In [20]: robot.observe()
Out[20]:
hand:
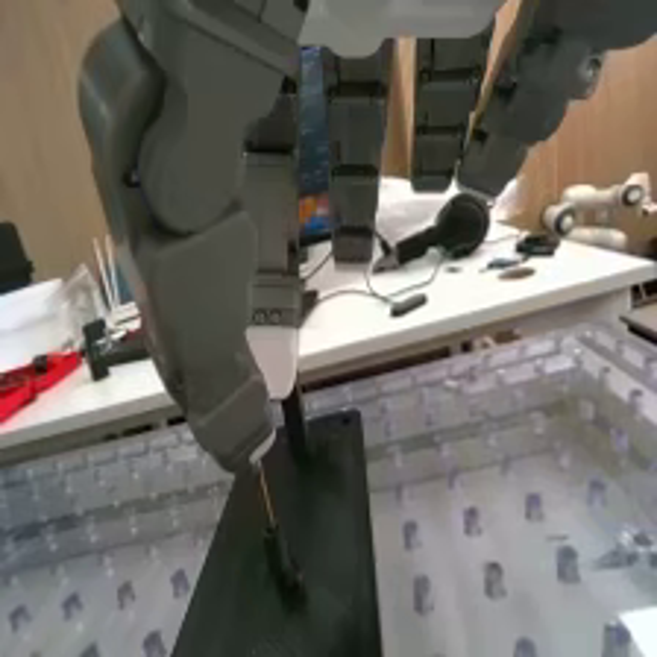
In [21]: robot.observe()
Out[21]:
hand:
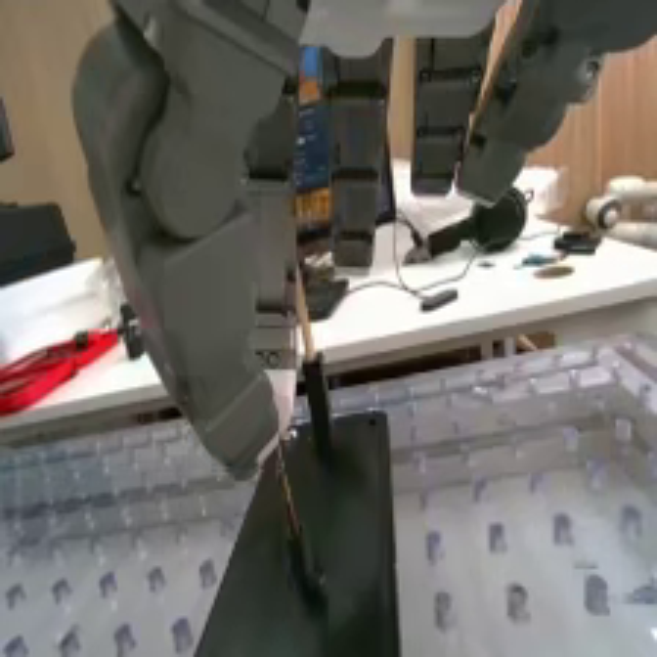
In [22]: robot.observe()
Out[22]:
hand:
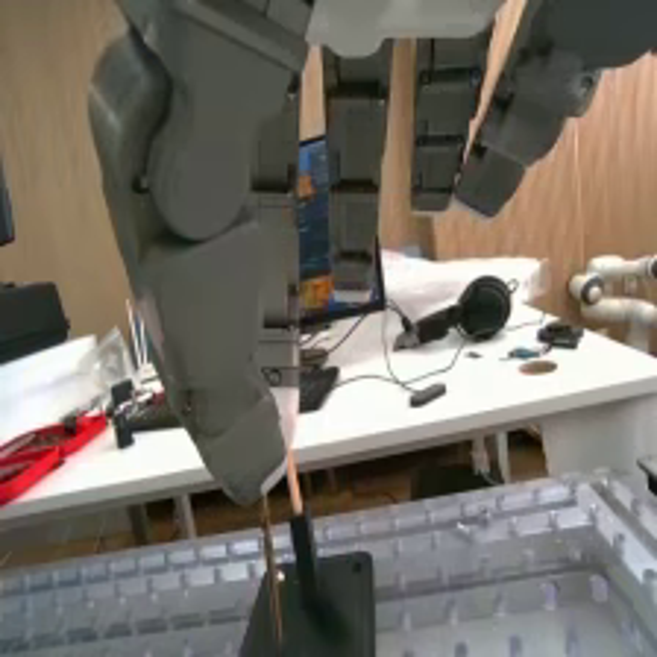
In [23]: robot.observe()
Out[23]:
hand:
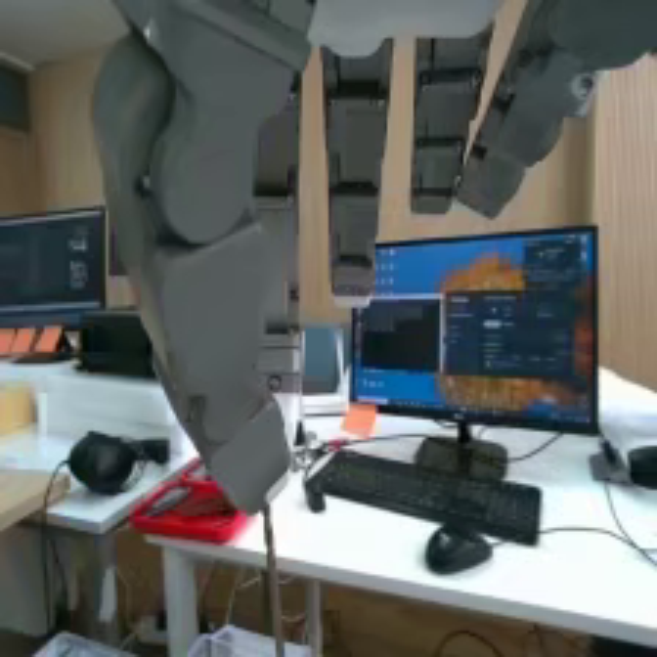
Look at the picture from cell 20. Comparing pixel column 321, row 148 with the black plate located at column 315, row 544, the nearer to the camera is the black plate located at column 315, row 544.
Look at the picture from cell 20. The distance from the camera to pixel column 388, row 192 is 94.8 centimeters.
